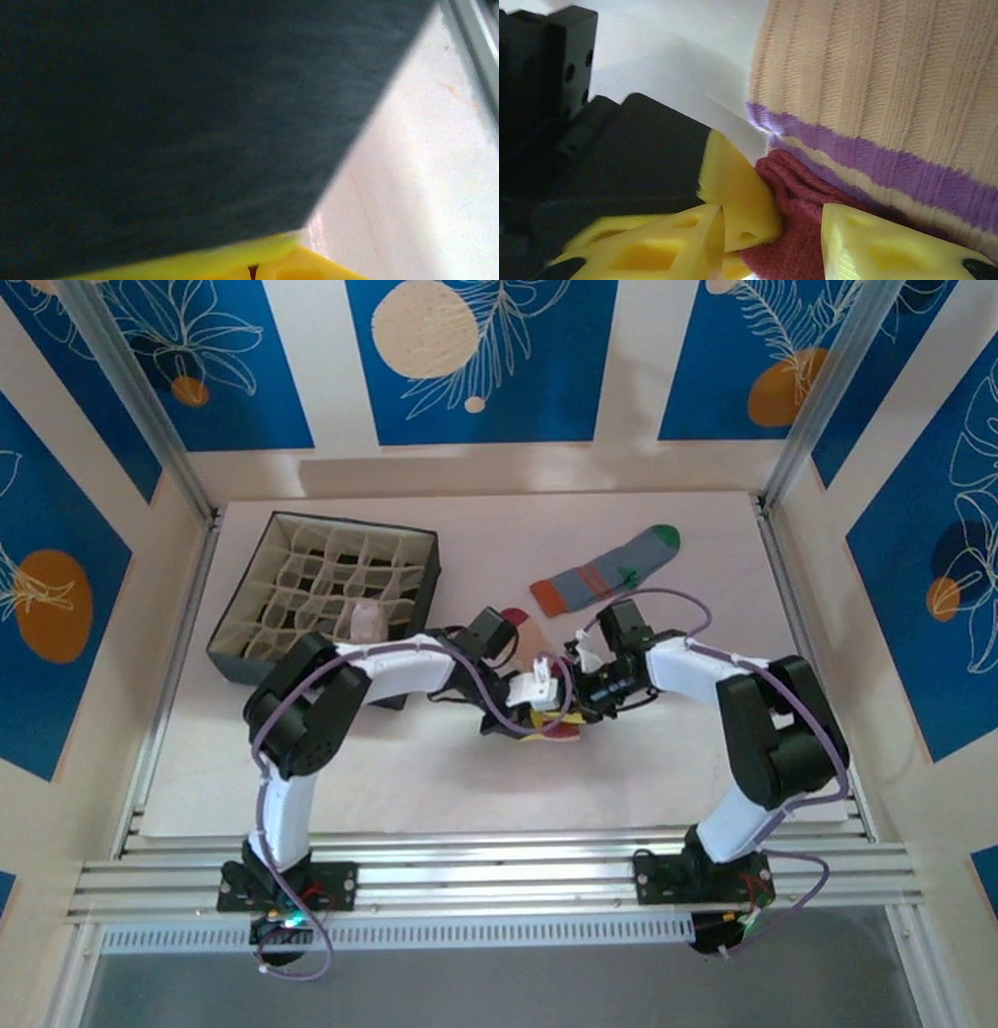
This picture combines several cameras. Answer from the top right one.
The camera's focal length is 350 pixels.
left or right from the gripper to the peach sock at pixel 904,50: right
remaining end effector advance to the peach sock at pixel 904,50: 12 mm
